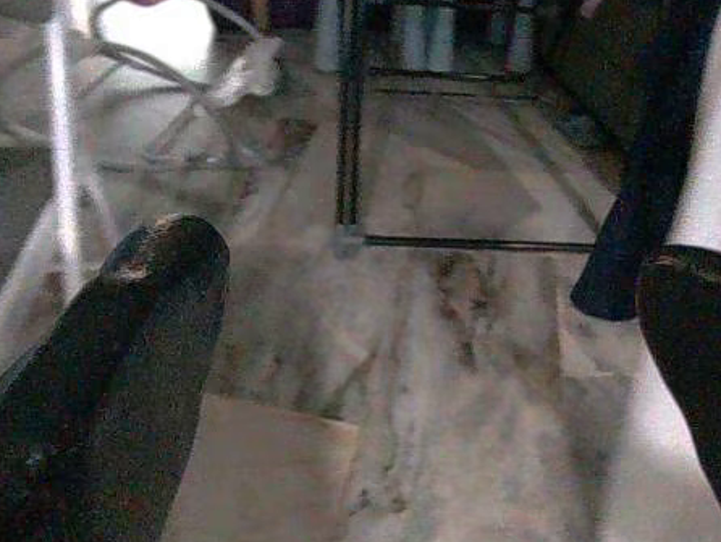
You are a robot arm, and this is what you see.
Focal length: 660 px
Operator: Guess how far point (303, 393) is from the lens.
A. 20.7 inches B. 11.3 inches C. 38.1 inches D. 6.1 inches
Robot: C.
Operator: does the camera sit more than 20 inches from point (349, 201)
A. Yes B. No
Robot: A.
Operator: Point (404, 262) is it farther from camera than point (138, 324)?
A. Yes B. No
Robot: A.
